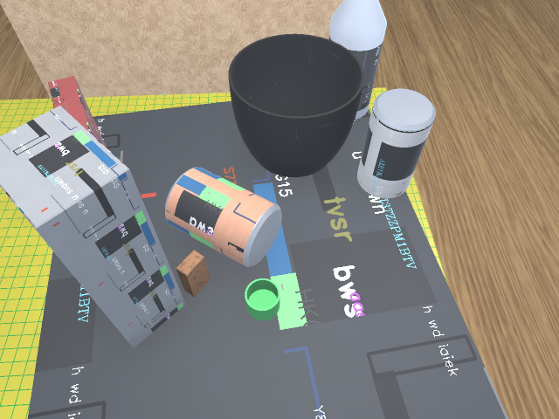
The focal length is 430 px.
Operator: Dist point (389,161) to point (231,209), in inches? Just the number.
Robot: 7.3
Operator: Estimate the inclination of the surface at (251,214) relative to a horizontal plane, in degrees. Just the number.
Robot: 4
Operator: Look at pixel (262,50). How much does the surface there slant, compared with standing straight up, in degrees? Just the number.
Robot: 1
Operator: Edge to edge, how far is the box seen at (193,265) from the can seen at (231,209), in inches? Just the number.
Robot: 0.8
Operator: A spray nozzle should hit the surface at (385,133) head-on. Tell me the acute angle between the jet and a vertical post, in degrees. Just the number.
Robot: 90
